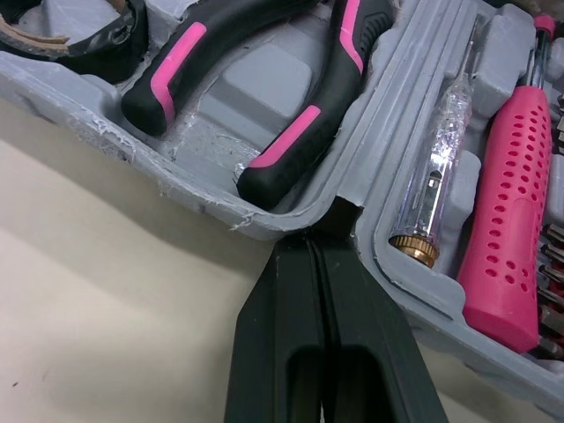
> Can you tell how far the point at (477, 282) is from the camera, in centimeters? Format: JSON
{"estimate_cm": 9.3}
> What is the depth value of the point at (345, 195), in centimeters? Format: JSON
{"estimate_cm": 8.5}
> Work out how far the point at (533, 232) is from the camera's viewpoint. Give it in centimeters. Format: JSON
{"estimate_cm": 10.2}
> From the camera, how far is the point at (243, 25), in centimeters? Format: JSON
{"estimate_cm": 10.7}
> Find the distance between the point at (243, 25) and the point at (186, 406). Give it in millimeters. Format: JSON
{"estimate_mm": 108}
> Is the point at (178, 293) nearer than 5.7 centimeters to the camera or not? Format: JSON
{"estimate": false}
